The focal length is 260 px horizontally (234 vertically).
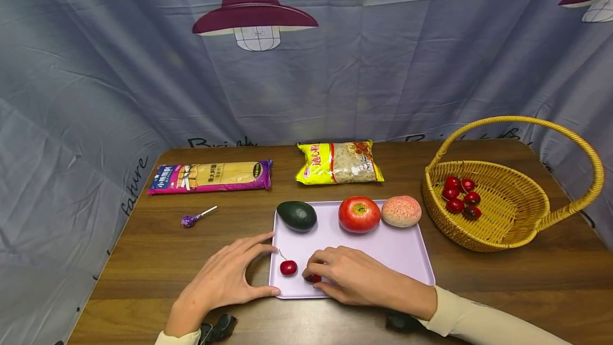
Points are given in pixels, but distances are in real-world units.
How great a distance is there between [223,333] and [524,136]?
871mm

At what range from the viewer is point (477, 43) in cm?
48.1

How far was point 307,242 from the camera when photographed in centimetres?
52.2

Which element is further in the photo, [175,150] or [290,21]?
[175,150]

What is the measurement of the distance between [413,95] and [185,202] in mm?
592

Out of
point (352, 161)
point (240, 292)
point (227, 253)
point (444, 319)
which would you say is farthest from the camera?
point (352, 161)

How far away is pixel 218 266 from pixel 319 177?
0.963 feet

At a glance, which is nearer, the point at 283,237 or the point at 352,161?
the point at 283,237

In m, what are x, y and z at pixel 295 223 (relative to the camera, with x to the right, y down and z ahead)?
(-0.021, 0.112, 0.509)

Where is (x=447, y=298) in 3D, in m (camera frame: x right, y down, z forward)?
(0.203, 0.200, 0.352)

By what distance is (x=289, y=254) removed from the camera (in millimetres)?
505

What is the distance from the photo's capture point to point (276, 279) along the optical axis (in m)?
0.477

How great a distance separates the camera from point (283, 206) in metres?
0.532

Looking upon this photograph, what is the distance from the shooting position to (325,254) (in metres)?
0.412

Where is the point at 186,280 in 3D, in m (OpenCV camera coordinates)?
(-0.232, 0.231, 0.496)

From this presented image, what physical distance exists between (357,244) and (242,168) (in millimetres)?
334

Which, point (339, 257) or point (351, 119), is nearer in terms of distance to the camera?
point (339, 257)

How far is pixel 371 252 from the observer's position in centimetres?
52.7

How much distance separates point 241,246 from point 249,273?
0.218ft

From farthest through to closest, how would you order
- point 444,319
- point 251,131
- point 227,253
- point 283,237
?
point 251,131 > point 283,237 > point 227,253 > point 444,319

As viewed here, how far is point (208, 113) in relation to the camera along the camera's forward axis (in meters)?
0.628

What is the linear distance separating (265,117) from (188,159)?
244 mm

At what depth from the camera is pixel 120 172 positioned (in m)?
0.613
